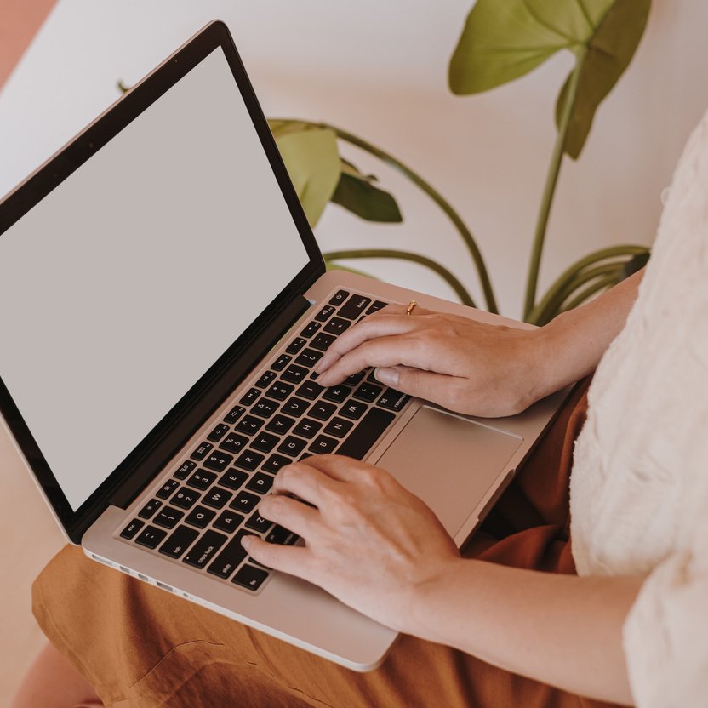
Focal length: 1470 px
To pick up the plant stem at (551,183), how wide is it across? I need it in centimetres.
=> About 0.8 cm.
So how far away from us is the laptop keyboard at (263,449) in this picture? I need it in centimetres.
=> The laptop keyboard at (263,449) sits about 102.8 cm away.
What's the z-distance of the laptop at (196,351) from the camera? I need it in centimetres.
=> It's about 106.7 cm away.
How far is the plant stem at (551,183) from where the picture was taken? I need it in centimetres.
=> I'd estimate 137.7 cm.
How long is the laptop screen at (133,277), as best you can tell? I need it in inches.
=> That's around 10.7 in.
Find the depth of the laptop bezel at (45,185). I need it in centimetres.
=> Depth: 95.5 cm.
